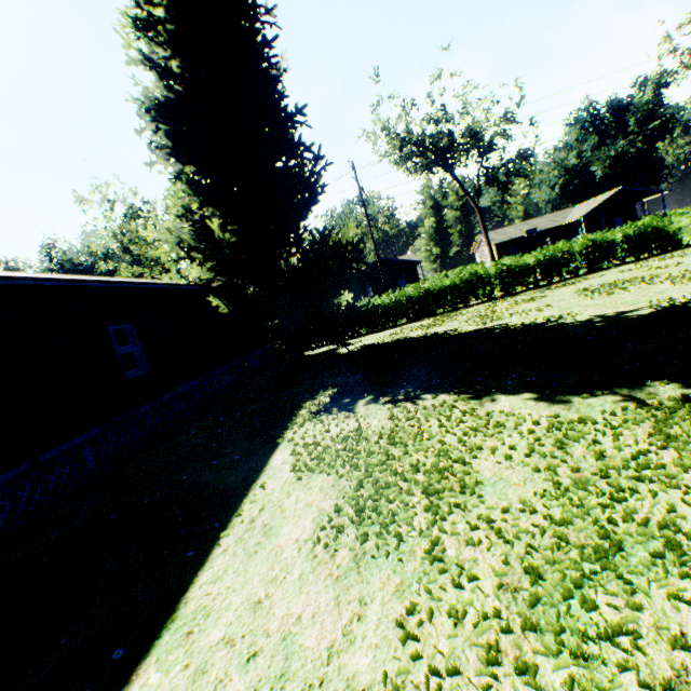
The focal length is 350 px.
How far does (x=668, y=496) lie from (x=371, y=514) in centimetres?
277

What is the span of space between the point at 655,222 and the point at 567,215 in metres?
38.0

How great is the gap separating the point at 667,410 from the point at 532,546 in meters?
2.92

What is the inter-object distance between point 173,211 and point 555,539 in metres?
14.2

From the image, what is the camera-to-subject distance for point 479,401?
6.34m

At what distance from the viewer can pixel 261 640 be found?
279 centimetres

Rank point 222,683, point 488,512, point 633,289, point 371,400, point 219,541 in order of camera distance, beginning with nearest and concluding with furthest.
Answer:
point 222,683, point 488,512, point 219,541, point 371,400, point 633,289

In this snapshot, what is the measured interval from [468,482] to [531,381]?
3448mm

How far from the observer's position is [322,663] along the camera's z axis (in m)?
2.48

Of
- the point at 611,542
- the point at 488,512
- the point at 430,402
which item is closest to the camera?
the point at 611,542

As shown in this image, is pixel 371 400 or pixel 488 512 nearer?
pixel 488 512

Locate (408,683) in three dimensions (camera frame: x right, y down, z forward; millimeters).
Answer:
(402, 2153, 2197)

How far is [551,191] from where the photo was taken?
65500 millimetres

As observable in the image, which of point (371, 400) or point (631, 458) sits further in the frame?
point (371, 400)

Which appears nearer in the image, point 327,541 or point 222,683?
point 222,683

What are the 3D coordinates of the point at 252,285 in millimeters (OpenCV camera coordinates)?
(-4646, -2981, 17188)

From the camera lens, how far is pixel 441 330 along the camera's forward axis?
15305mm

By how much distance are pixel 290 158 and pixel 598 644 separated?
47.4 feet

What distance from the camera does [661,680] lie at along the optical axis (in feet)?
6.15

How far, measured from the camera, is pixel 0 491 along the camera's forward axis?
640 cm

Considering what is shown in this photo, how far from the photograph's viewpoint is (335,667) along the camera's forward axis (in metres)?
2.42

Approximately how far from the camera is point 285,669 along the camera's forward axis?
8.21 feet

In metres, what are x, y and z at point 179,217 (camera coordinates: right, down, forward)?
(-5.98, -4.61, 12.46)
